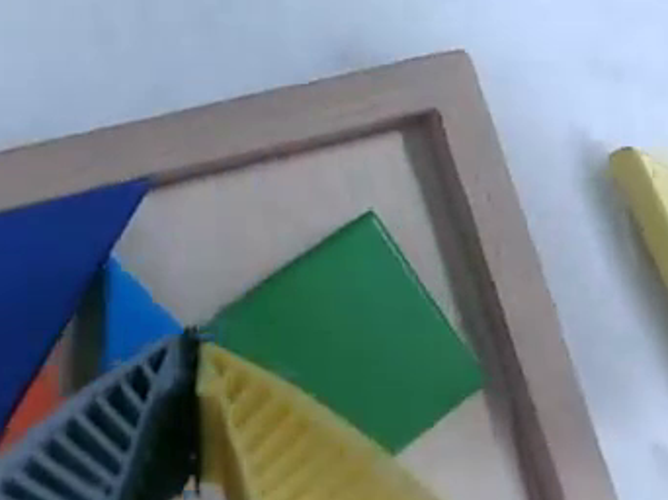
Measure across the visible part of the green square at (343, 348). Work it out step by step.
Actual span ~ 3.5 cm
Edge pixels: (285, 266), (409, 442)
Span in pixels = sqrt((409 - 285)**2 + (442 - 266)**2) = 215 px
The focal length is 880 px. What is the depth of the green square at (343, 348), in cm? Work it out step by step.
Distance = focal length * actual span / span in pixels = 880 * 3.5 / 215 = 14.3 cm
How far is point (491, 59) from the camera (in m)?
0.17
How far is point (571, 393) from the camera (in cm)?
15.5
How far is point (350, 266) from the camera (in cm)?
15.0
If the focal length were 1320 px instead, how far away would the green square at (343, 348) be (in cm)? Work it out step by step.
Distance = focal length * actual span / span in pixels = 1320 * 3.5 / 215 = 21.5 cm
